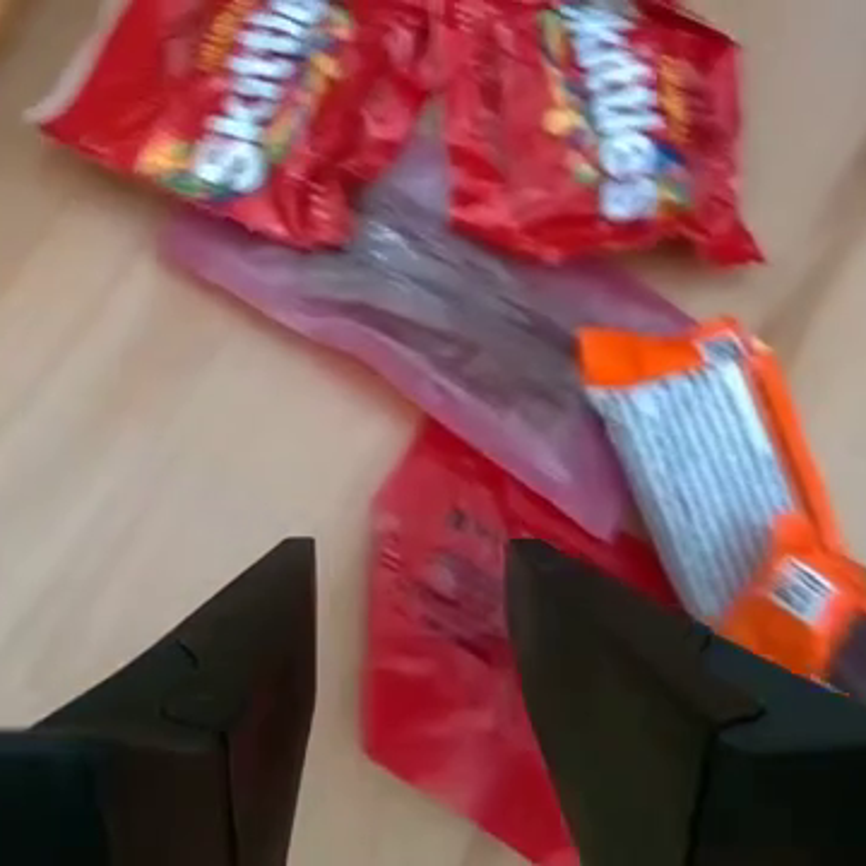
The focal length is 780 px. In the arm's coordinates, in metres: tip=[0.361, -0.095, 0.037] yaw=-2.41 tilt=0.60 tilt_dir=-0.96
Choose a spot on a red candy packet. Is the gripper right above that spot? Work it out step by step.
Red candy packet: at (595, 95)
Going straight down, the gripper lands at: (372, 592)
Gap right in the image ≈ 0.048 m
Gap up in the image ≈ 0.104 m
Image right, in the arm's axes = (cos(yaw), sin(yaw)) = (cos(-2.41), sin(-2.41)) = (-0.744, -0.668)
Image up, in the arm's axes = (-sin(yaw), cos(yaw)) = (0.668, -0.744)
Move = gap right · image right + gap up · image up = 0.048 · (-0.744, -0.668) + 0.104 · (0.668, -0.744) = (0.034, -0.109) m
Target = tip + move = (0.361, -0.095) + (0.034, -0.109) = (0.395, -0.204) m
Length of the move = √(0.034² + (-0.109)²) = 0.114 m
Lined up (within 0.02 m)? 0.114 ≥ 0.02, so no
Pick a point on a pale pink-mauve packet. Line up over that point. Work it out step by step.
Pale pink-mauve packet: at (455, 316)
Going straight down, the gripper lands at: (372, 592)
Gap right in the image ≈ 0.017 m
Gap up in the image ≈ 0.056 m
Image right, in the arm's axes = (cos(yaw), sin(yaw)) = (cos(-2.41), sin(-2.41)) = (-0.744, -0.668)
Image up, in the arm's axes = (-sin(yaw), cos(yaw)) = (0.668, -0.744)
Move = gap right · image right + gap up · image up = 0.017 · (-0.744, -0.668) + 0.056 · (0.668, -0.744) = (0.025, -0.053) m
Target = tip + move = (0.361, -0.095) + (0.025, -0.053) = (0.386, -0.148) m
Length of the move = √(0.025² + (-0.053)²) = 0.059 m
Lined up before moving (within 0.02 m)? 0.059 ≥ 0.02, so no
